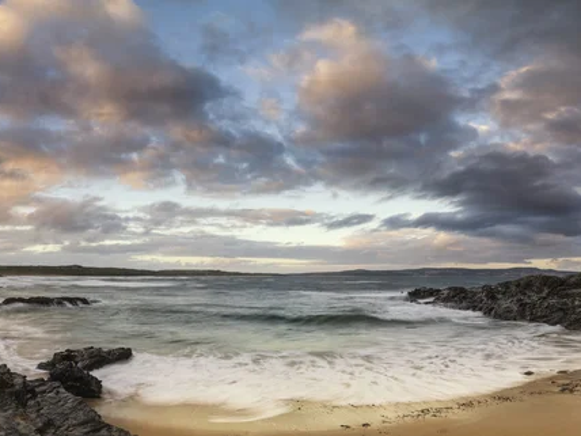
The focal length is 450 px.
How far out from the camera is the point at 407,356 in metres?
13.2

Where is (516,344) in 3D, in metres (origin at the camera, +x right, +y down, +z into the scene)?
(7.68, 4.30, 15.09)

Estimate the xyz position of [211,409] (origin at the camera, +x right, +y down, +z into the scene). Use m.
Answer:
(-1.43, 3.45, 8.11)

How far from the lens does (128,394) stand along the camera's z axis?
29.8 ft

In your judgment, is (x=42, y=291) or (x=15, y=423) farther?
(x=42, y=291)

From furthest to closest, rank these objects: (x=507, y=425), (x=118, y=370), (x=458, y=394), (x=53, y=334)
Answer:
1. (x=53, y=334)
2. (x=118, y=370)
3. (x=458, y=394)
4. (x=507, y=425)

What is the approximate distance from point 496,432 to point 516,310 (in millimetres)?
19317

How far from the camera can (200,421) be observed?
741cm

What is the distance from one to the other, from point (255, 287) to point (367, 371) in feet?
207

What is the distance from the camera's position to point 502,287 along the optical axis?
33.5m

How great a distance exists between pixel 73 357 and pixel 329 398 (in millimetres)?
6277

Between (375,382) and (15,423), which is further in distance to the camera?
(375,382)

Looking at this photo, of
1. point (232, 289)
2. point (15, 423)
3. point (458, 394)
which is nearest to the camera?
point (15, 423)

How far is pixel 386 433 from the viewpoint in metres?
6.41

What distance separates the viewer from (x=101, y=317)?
23.6m

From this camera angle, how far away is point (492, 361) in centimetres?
1209

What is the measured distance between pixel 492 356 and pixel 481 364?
1.43 m

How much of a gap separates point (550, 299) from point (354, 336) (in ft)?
42.2

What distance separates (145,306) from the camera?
101 feet

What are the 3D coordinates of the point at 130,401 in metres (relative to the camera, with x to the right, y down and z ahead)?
(-3.05, 3.51, 8.65)

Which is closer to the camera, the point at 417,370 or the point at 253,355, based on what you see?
the point at 417,370

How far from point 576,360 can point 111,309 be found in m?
25.3

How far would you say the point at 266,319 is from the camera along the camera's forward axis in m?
23.8
